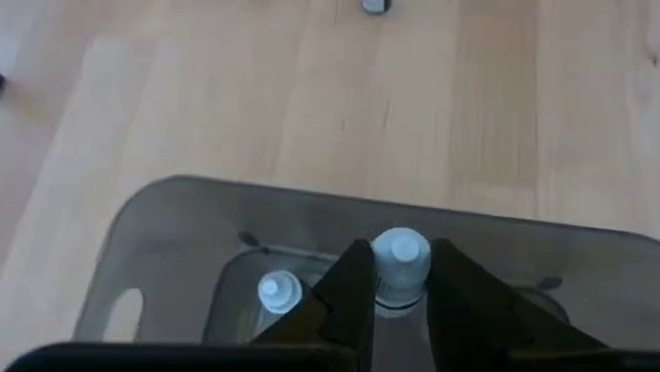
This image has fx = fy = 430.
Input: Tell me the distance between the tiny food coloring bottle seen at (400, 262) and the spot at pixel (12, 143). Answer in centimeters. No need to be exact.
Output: Estimated: 27 centimeters.
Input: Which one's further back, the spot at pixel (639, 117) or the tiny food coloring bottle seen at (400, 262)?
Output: The spot at pixel (639, 117) lies farther out.
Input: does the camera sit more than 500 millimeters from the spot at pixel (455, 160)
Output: No
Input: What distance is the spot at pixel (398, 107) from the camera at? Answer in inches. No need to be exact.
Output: I'd say 10 inches.
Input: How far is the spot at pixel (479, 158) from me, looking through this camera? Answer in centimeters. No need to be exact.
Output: Around 23 centimeters.
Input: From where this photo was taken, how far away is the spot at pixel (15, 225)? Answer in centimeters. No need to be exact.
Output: Roughly 25 centimeters from the viewpoint.
